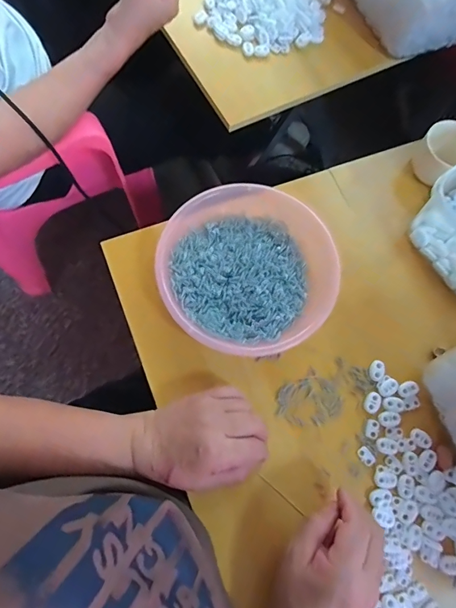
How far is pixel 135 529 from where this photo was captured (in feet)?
0.880

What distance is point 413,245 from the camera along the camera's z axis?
467 mm

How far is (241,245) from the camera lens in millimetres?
436

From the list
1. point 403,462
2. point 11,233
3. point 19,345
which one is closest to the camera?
point 403,462

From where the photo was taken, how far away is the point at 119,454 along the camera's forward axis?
1.122 feet

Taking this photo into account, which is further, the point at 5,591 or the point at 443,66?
the point at 443,66

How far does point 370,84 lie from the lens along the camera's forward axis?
1.275m

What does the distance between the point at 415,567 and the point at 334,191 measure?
0.415 m

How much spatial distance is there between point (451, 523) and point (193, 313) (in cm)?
32.1

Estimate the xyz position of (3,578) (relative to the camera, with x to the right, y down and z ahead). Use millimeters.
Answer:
(-107, 131, 186)

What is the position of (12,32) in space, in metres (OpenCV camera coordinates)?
(-0.320, -0.404, 0.580)

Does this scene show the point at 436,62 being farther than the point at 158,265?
Yes

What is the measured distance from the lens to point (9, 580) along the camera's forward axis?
18.7 cm

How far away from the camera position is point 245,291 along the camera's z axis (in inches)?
16.40

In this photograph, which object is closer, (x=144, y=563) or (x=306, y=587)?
(x=144, y=563)

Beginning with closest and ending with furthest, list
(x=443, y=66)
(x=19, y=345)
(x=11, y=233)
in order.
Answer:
(x=11, y=233), (x=19, y=345), (x=443, y=66)

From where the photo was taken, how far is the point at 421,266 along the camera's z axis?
18.15 inches

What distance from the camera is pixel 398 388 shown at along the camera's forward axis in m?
0.413

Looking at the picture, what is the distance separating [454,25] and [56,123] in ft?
1.806

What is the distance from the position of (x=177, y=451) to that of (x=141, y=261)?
21.8cm

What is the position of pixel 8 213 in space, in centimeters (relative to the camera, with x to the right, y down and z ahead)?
(-39.5, -16.4, 70.2)

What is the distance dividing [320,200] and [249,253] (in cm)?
14.0

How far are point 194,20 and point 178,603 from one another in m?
0.677
